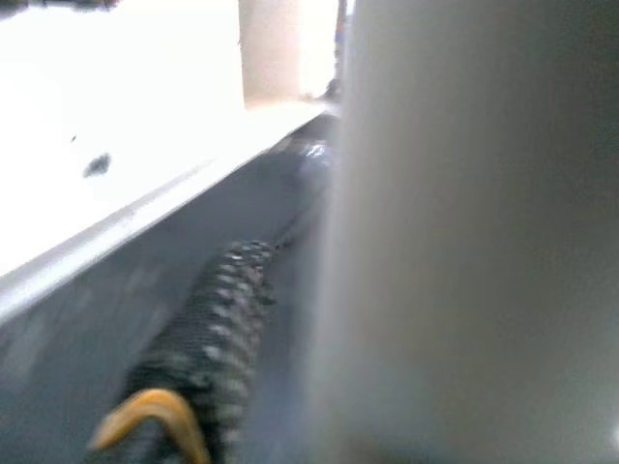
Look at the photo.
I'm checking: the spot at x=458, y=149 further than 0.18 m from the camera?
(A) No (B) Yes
A

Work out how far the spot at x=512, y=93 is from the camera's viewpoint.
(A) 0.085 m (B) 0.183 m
A

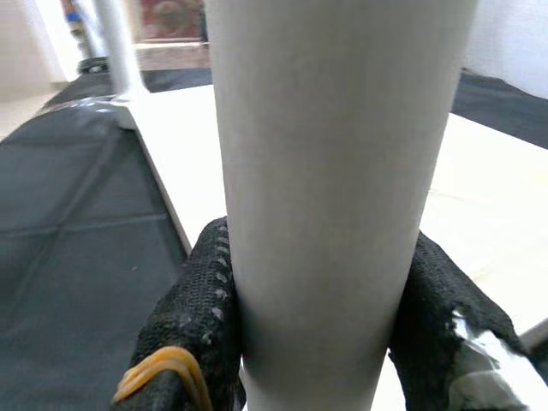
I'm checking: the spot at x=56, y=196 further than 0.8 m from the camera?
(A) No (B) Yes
A

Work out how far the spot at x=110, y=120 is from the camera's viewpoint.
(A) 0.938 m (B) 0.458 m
B

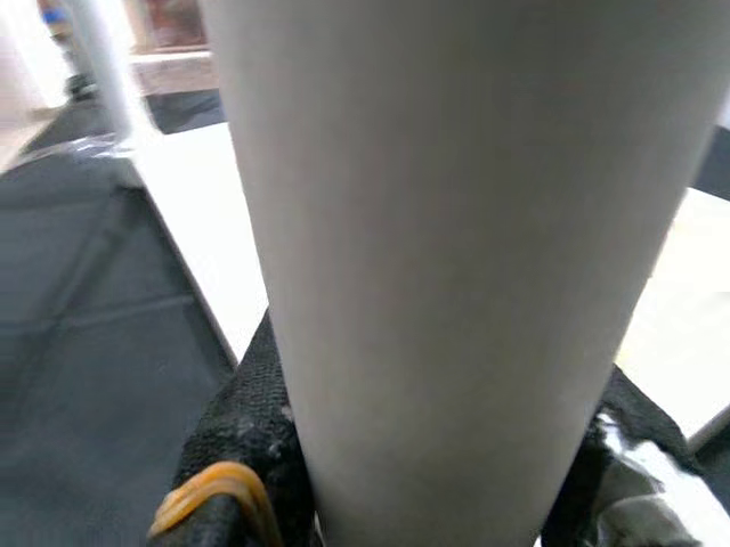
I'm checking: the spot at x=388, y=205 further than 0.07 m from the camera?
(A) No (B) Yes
A

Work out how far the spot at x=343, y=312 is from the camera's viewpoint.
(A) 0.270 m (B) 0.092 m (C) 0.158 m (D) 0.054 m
D

